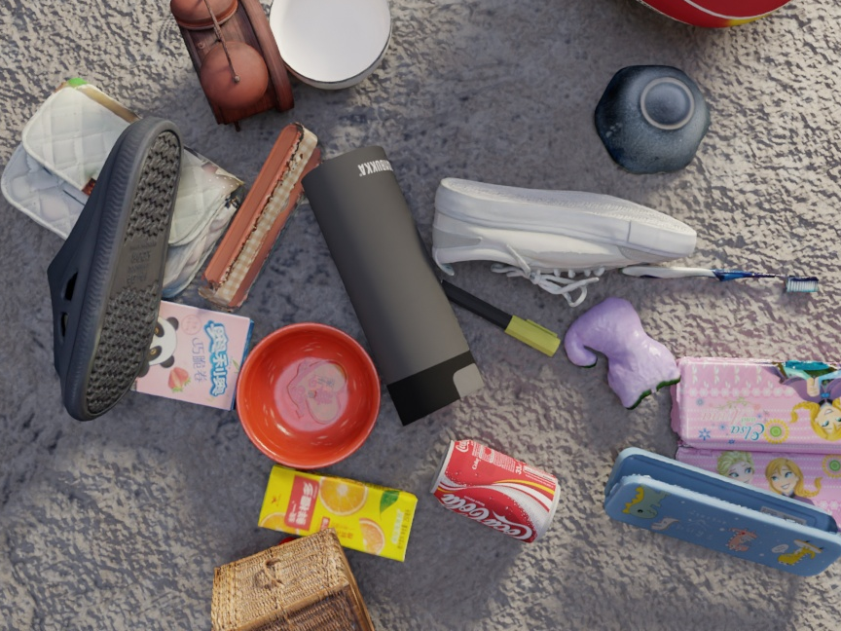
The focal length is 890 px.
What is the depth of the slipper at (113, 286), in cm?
73.9
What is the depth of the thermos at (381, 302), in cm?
80.7
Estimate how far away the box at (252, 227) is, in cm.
84.2
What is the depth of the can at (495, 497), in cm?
79.9
